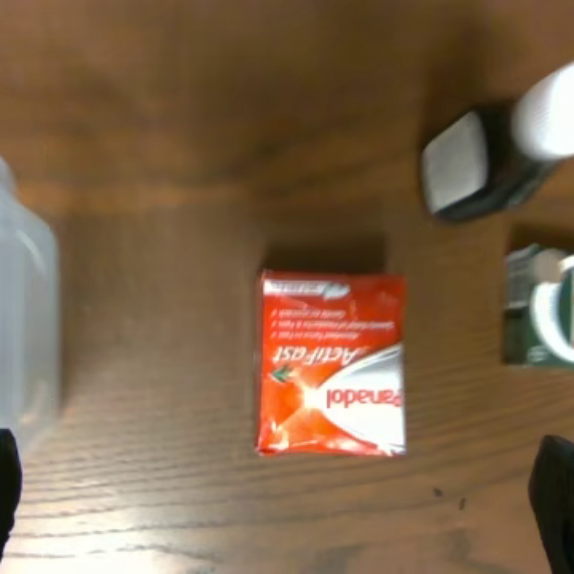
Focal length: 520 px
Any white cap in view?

yes

